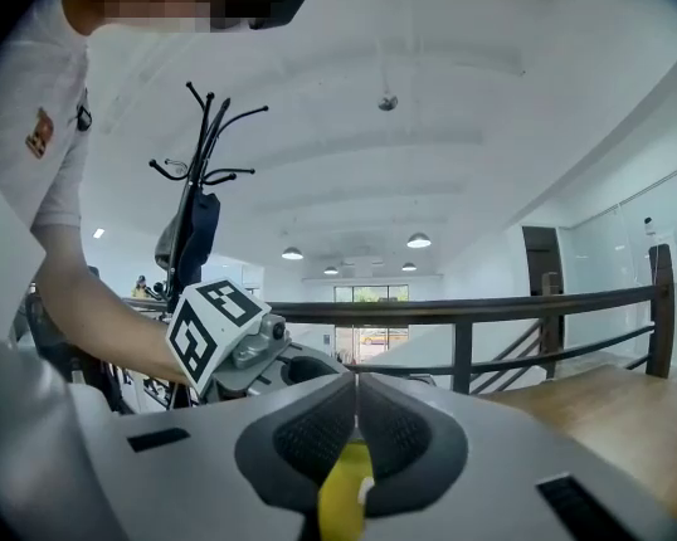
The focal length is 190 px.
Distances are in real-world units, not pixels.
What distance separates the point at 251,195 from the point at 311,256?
8.813 ft

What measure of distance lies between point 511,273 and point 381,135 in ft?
11.153

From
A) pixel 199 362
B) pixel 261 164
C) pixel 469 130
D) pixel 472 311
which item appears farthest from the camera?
pixel 261 164

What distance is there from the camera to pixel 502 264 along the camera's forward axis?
115.78 inches

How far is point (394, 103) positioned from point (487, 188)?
2569 millimetres

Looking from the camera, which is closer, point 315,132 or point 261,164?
point 315,132

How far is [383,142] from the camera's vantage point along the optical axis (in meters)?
3.005

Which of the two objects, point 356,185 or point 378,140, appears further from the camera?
point 356,185

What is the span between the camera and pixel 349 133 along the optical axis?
289.5 cm

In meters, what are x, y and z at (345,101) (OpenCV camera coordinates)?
(0.056, -2.519, 2.307)

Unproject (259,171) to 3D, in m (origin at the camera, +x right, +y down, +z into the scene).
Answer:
(-1.694, -2.103, 3.705)

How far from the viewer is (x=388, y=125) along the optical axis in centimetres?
265.2

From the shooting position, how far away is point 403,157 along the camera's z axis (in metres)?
3.250

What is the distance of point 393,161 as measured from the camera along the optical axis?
337.3 centimetres

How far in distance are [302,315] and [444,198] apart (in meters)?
4.759

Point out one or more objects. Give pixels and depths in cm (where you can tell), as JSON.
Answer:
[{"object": "coat stand", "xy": [201, 195], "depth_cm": 50.9}, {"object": "yellow box", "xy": [344, 497]}]

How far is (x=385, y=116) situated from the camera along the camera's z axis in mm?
2505

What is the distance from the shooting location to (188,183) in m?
0.495
